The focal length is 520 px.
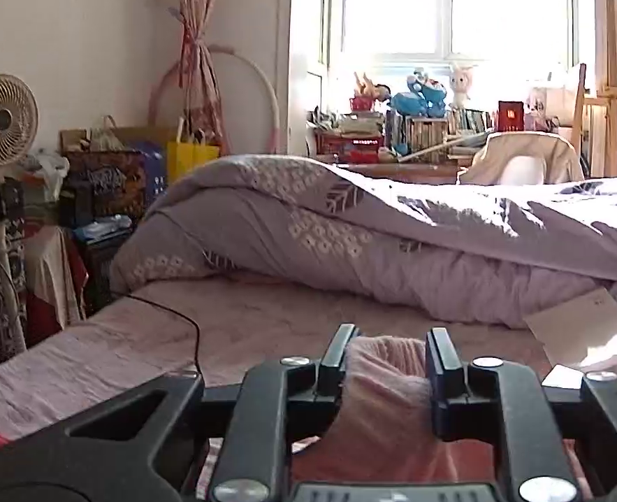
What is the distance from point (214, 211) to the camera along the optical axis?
0.982 meters

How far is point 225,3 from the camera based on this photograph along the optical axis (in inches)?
93.73

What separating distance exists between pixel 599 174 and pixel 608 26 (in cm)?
68.2

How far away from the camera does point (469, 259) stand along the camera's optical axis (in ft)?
2.641

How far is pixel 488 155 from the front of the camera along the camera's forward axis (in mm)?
1591

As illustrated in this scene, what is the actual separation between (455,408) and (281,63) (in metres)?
2.482

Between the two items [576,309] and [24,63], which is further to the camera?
[24,63]

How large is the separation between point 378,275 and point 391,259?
3.4 cm

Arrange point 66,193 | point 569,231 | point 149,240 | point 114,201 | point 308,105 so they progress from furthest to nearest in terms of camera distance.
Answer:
point 308,105
point 114,201
point 66,193
point 149,240
point 569,231

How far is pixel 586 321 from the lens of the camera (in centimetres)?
65.8

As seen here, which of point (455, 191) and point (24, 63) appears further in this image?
point (24, 63)

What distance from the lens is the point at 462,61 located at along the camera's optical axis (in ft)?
9.106

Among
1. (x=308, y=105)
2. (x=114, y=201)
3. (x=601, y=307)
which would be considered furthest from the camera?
(x=308, y=105)

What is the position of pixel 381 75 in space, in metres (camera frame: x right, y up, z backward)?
(0.416, 1.034, -2.946)

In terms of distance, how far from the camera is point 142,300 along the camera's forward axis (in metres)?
0.887

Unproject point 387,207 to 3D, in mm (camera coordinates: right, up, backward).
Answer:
(131, 73, -863)

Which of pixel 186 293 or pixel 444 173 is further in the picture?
pixel 444 173

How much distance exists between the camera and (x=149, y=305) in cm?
87.8

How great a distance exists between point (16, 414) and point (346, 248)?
58.1 cm

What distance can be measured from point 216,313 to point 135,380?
240 mm

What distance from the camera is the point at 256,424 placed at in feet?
0.274

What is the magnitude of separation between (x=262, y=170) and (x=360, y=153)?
6.068ft

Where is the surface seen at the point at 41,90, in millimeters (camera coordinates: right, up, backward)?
(-1126, 624, -1882)
